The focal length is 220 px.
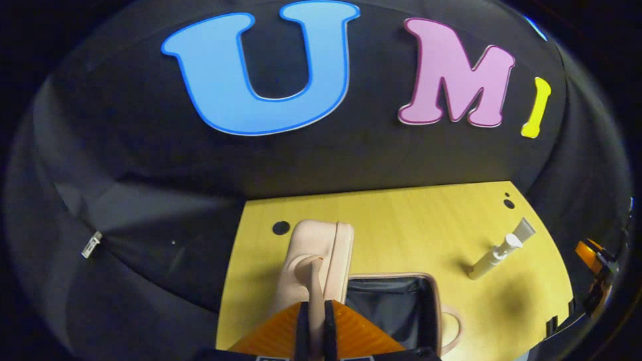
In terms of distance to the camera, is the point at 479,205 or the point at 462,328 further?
the point at 479,205

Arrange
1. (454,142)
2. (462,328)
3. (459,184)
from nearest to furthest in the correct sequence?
(462,328) < (454,142) < (459,184)

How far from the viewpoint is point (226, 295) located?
16.43 inches

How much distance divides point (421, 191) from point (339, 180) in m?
0.298

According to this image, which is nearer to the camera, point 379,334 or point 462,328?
point 379,334

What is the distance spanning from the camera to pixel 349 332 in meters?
0.081

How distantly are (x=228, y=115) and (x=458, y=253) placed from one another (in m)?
0.655

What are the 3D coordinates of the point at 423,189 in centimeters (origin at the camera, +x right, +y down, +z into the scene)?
(34.8, 2.5, 67.5)

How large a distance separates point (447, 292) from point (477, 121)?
19.72 inches

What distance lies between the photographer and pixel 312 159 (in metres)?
0.514

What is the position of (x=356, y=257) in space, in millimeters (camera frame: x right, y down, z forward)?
(87, 213, 489)

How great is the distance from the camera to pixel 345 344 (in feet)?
0.227

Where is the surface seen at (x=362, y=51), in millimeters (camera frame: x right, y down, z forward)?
(71, -265, 310)

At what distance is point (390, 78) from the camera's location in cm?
35.7

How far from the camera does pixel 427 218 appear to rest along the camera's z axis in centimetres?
57.1

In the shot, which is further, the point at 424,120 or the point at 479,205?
the point at 479,205

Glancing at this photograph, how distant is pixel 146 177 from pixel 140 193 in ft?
0.216

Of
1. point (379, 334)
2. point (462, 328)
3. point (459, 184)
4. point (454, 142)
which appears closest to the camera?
point (379, 334)

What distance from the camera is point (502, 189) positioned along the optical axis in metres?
0.652

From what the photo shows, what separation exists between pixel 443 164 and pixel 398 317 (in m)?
0.490

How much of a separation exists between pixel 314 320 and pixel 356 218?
506 millimetres

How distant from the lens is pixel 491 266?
1.091ft

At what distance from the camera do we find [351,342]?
0.071 meters
